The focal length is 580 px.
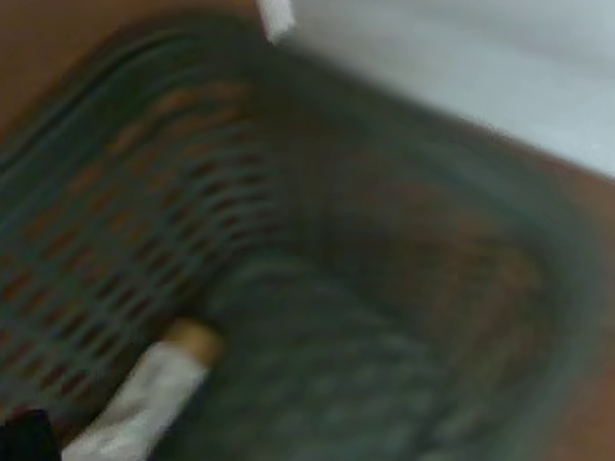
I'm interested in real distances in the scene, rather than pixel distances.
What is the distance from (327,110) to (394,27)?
0.995 feet

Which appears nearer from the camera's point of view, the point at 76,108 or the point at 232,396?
the point at 76,108

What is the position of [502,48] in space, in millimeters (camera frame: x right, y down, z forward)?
(181, -168, 519)

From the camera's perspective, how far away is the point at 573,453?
45.9cm

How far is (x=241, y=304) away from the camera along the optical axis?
1.745ft

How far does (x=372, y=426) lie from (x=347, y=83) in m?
0.292

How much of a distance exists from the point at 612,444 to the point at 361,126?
355mm

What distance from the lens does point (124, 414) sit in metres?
0.447

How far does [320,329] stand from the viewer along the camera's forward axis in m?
0.511

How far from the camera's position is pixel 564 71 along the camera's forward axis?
19.65 inches

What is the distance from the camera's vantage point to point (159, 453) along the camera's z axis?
48.2cm

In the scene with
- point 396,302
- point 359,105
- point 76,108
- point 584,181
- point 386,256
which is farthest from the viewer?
point 584,181

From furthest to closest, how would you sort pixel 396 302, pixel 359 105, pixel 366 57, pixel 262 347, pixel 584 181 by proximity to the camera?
pixel 366 57, pixel 584 181, pixel 262 347, pixel 396 302, pixel 359 105

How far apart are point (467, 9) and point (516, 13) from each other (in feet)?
0.154

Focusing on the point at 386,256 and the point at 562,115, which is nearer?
the point at 386,256

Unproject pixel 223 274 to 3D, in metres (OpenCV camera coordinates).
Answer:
(-0.077, 0.041, 0.541)

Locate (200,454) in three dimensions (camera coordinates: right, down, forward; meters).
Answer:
(-0.087, 0.185, 0.477)

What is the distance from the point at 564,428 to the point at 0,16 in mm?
538

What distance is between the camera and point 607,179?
0.567 meters

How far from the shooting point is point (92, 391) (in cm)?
45.1

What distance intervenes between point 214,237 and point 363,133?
0.225 m

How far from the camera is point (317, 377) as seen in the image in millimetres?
493
